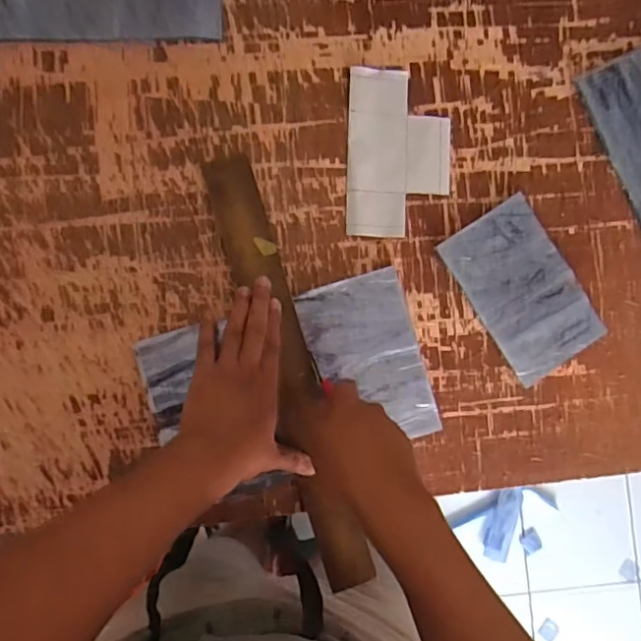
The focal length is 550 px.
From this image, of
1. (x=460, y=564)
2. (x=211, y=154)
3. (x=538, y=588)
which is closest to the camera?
(x=460, y=564)

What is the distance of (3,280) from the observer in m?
0.529

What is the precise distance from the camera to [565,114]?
0.588 m

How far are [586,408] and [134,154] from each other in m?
0.527

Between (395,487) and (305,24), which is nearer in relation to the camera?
(395,487)

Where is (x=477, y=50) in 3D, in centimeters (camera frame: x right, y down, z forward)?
(16.5, -28.4, 58.4)

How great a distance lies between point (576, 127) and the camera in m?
0.588

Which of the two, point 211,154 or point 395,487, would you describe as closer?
point 395,487

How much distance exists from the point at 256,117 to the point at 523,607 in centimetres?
140.8

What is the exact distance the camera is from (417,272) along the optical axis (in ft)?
1.856

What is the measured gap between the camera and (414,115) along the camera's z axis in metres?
0.572

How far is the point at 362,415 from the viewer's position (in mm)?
449

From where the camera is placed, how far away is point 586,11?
595mm

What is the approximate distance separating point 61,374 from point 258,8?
413 millimetres

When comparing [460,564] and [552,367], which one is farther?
[552,367]

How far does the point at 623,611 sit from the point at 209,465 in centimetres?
154.1

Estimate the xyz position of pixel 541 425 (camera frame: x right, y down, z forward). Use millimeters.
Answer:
(228, 108, 574)

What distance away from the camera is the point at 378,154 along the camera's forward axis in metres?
0.564

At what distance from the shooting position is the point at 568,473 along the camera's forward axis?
1.894 ft

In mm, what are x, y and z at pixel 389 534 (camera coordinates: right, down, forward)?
(49, 151, 392)

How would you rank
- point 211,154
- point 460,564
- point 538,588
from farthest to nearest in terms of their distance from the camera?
point 538,588 > point 211,154 > point 460,564

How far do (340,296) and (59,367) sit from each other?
0.280m

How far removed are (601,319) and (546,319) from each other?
0.205ft
